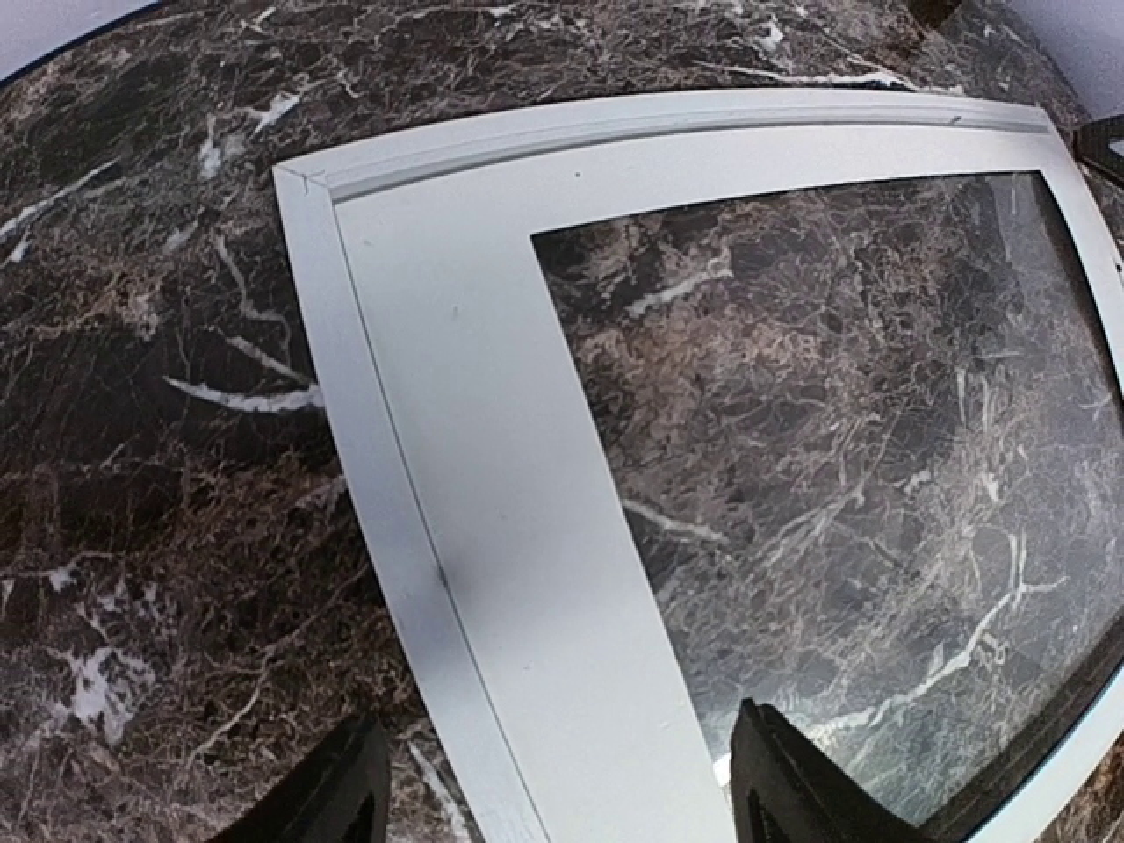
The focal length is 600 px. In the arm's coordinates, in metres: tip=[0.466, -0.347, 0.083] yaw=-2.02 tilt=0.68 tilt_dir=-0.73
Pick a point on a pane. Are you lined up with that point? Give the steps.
Pane: pixel (852, 394)
Spot straight below the gripper: (510, 680)
Error right in the image ~ 0.120 m
Error up in the image ~ 0.085 m
Image right, in the arm's axes = (cos(yaw), sin(yaw)) = (cos(-2.02), sin(-2.02)) = (-0.434, -0.901)
Image up, in the arm's axes = (-sin(yaw), cos(yaw)) = (0.901, -0.434)
Move = error right * image right + error up * image up = 0.120 * (-0.434, -0.901) + 0.085 * (0.901, -0.434) = (0.025, -0.145) m
Goal = tip + move = (0.466, -0.347) + (0.025, -0.145) = (0.491, -0.492) m
Length of the move = sqrt(0.025**2 + (-0.145)**2) = 0.147 m
Lined up (within 0.02 m)? 0.147 >= 0.02, so no
